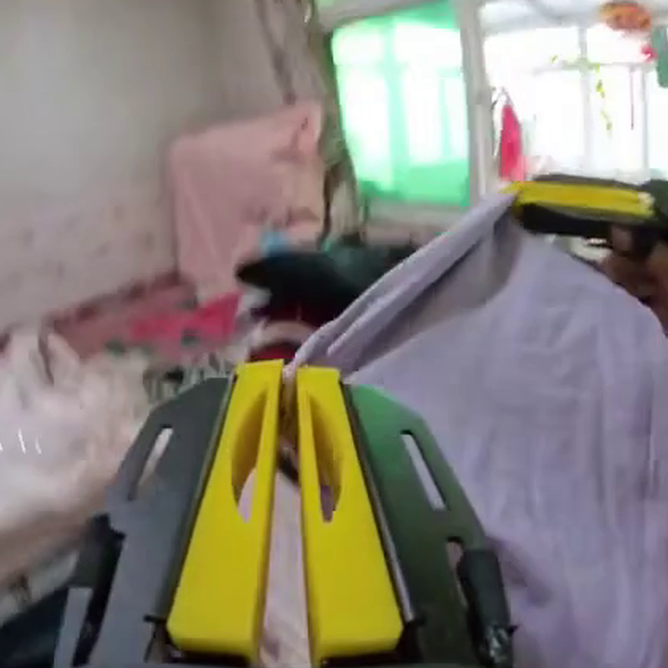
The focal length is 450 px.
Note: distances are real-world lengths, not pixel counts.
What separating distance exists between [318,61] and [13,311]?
2507 mm

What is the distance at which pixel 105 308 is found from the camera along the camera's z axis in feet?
8.400

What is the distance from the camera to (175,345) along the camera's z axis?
190.6cm

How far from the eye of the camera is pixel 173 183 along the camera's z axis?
278.7 cm

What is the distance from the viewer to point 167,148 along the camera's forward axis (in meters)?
2.862

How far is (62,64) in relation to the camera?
224.9cm

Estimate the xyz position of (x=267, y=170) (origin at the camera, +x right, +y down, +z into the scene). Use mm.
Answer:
(-356, -911, 2378)

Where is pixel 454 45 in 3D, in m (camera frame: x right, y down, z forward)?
(0.629, -1.449, 1.965)

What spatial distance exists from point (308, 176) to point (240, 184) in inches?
16.05

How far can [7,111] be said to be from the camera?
213.1 centimetres

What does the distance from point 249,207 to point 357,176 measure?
0.708m

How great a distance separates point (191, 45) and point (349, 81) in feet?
4.059

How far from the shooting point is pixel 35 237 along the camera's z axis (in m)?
2.468

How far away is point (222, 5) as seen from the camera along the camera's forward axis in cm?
264.9

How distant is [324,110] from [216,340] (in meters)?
1.546

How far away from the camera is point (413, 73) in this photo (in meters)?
2.218

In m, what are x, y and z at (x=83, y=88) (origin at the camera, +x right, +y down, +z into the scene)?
(-1.586, -1.646, 2.386)

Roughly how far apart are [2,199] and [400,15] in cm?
260.9
